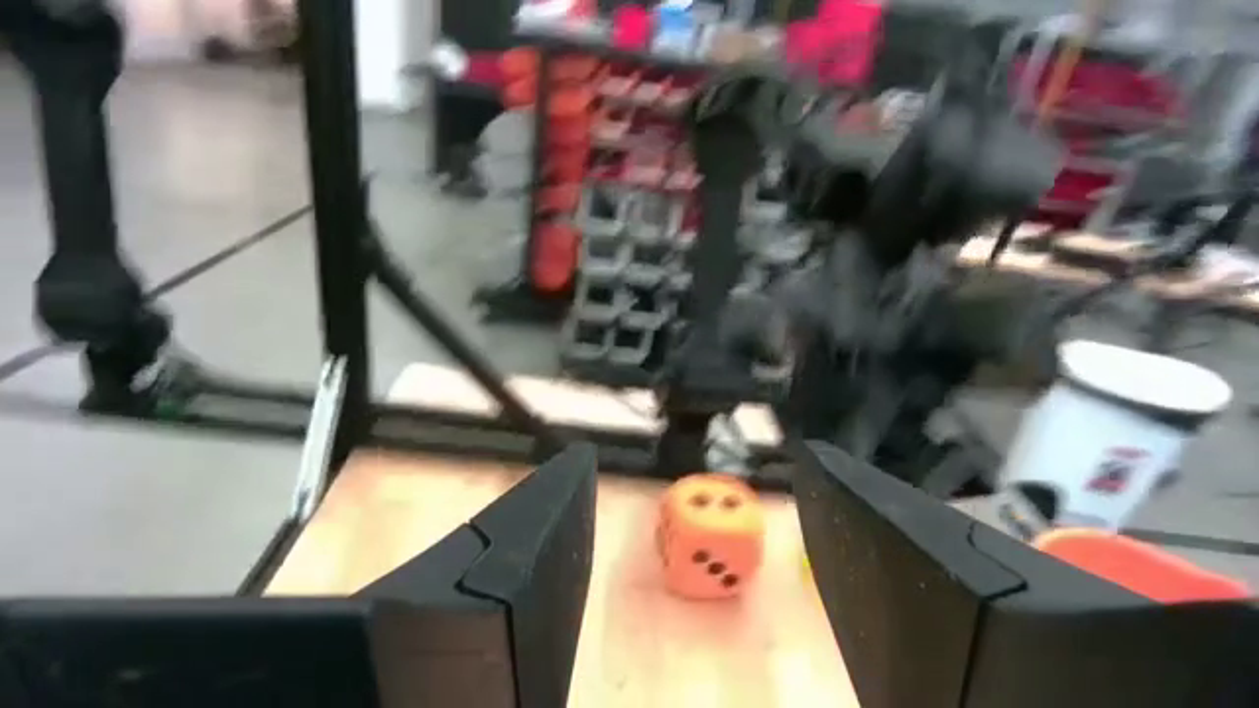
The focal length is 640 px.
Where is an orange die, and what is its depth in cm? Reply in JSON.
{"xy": [711, 528], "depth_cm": 53.6}
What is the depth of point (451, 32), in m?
3.861
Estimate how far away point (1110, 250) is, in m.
2.266
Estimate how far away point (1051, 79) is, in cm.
420.1
